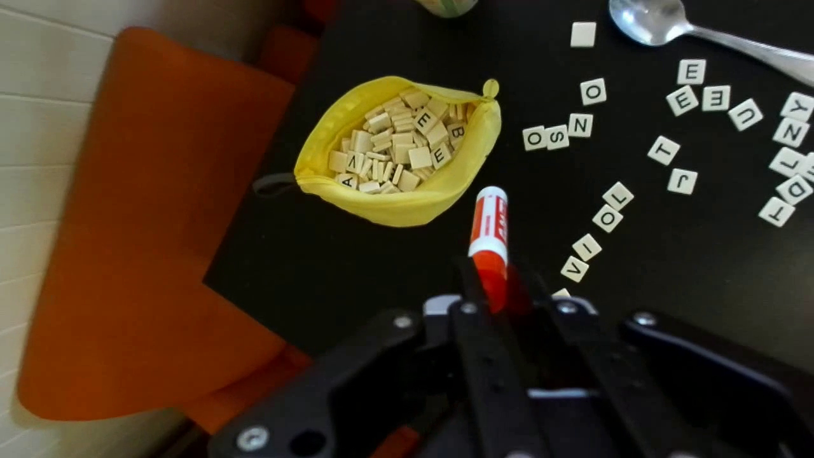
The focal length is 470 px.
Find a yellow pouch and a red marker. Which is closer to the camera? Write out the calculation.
Yellow pouch: pixel (402, 208), depth ≈ 40.8 cm
Red marker: pixel (490, 223), depth ≈ 18.9 cm
Compare the depths: 18.9 < 40.8
Answer: red marker
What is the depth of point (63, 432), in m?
0.791
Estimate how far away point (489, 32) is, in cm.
41.5
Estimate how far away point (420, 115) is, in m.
0.419
